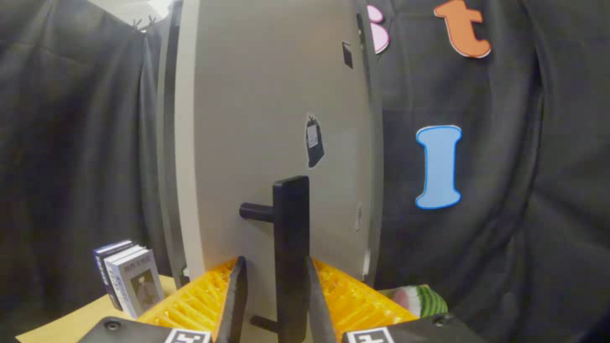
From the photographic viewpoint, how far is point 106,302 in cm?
64.2

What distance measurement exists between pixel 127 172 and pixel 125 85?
434 mm

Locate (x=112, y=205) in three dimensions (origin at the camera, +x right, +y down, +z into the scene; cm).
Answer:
(-76.0, 17.1, 89.6)

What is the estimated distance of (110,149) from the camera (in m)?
0.892

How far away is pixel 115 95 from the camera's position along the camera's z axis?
2.925ft

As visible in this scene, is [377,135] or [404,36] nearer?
[377,135]

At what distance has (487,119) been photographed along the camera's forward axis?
0.727 metres

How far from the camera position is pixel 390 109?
32.43 inches

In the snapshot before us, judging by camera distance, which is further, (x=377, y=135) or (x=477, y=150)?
(x=477, y=150)

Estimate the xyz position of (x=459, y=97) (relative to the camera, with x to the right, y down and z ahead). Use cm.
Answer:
(49.4, -25.4, 74.4)

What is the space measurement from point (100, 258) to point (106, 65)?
843 millimetres

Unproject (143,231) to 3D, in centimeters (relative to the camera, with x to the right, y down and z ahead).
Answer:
(-70.3, 32.3, 104.5)

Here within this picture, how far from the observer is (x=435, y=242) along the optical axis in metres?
0.850

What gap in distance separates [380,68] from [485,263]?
0.883m

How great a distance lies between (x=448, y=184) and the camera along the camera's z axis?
0.809 metres

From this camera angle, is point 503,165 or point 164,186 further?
point 503,165

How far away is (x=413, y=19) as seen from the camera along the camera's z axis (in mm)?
732

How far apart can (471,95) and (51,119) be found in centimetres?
139.2

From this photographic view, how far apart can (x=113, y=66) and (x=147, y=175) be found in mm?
557

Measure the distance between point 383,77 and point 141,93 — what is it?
3.267ft

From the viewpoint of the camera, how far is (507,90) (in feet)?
2.222
